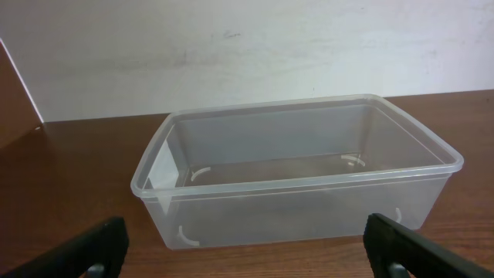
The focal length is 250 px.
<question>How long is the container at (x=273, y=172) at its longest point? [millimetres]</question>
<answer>Best guess, 312 millimetres.</answer>
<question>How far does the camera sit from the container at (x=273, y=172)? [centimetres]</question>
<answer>Estimated at 39.3 centimetres.</answer>
